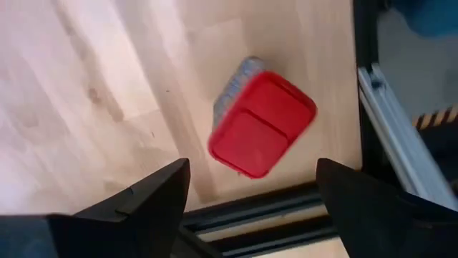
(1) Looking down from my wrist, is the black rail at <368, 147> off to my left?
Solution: No
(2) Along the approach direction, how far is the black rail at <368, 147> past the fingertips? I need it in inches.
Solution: The black rail at <368, 147> is 4.9 in ahead.
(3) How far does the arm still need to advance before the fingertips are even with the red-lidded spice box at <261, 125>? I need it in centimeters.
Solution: About 3.7 cm, forward only.
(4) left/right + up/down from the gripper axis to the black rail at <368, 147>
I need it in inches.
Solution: Go 5.2 in to the right and 1.7 in down.
